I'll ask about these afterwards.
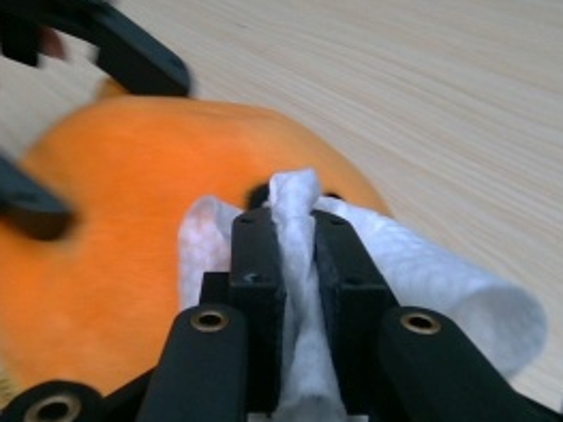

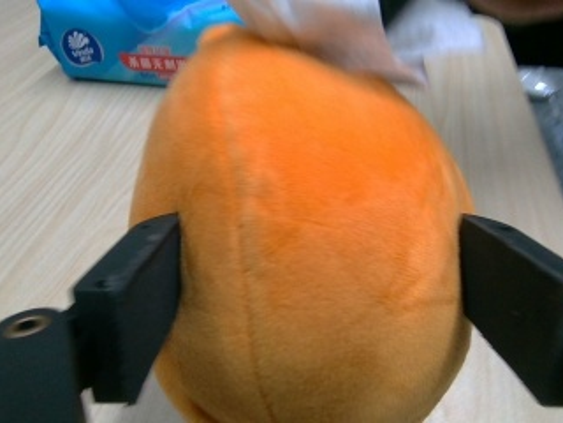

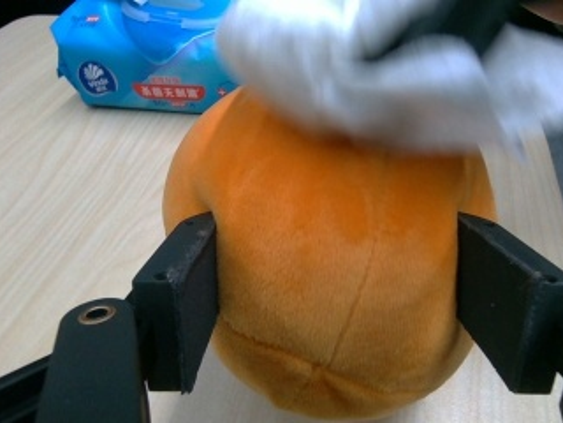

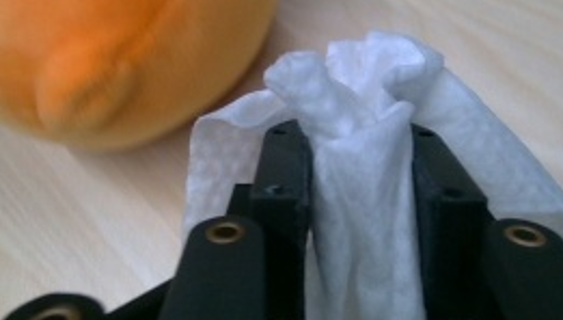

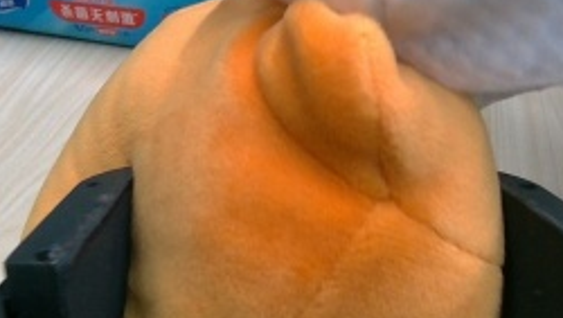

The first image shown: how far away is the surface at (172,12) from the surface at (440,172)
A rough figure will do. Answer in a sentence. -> The distance separating the surface at (440,172) and the surface at (172,12) is roughly 29 cm.
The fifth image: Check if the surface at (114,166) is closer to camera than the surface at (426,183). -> no
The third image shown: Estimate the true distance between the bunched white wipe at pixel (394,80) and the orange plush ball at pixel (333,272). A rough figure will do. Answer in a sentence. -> The real-world distance between the bunched white wipe at pixel (394,80) and the orange plush ball at pixel (333,272) is approximately 4 cm.
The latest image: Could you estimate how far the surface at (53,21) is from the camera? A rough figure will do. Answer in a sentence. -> The surface at (53,21) lies at roughly 30 cm from the camera.
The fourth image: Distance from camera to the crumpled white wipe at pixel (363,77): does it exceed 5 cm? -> yes
